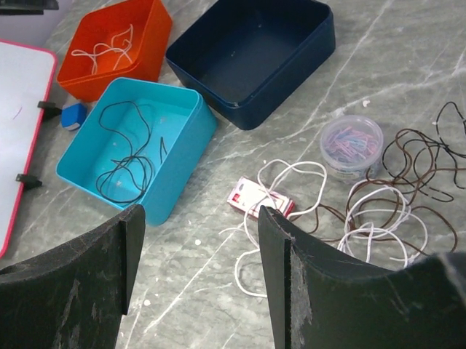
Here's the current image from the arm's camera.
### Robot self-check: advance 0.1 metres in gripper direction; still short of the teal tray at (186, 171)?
Yes.

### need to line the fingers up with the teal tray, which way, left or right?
Left.

